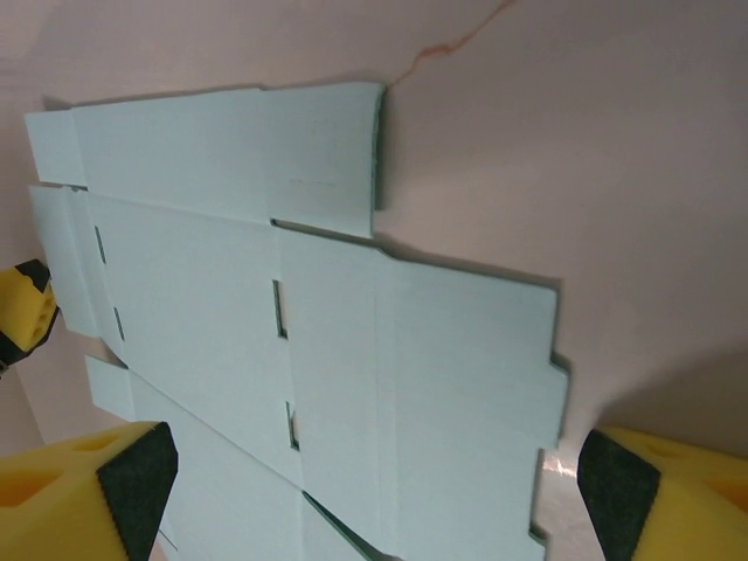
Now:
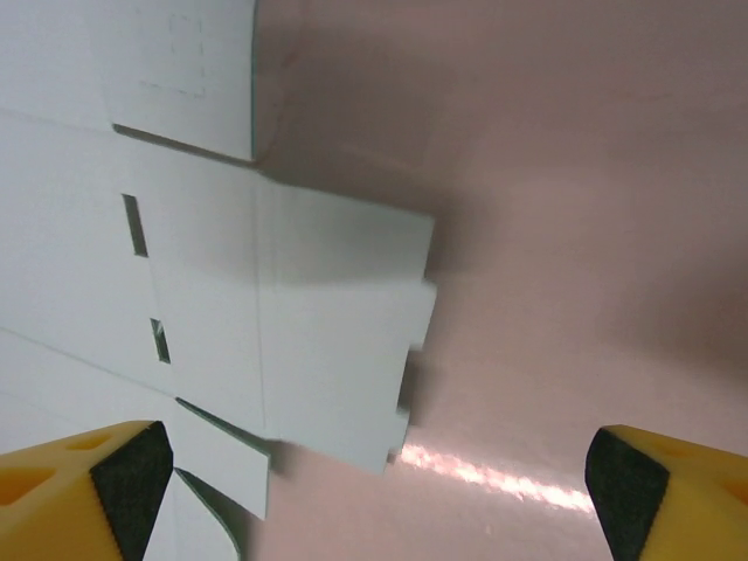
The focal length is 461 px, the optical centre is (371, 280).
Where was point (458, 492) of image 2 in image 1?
out of view
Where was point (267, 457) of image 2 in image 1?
out of view
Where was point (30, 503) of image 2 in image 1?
on the gripper
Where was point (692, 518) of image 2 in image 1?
on the gripper
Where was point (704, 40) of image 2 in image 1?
out of view
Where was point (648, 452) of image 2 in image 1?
on the gripper
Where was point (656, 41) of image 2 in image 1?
out of view
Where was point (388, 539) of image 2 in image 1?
out of view
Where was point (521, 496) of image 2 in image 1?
out of view
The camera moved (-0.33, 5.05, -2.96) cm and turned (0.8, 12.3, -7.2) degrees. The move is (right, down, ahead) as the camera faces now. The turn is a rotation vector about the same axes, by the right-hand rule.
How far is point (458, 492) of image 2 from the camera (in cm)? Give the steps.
Match in image 1: out of view, so can't triangulate
Depth by eye ≈ 14.3 cm
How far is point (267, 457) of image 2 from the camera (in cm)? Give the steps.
Match in image 1: out of view, so can't triangulate
Depth by eye ≈ 16.6 cm
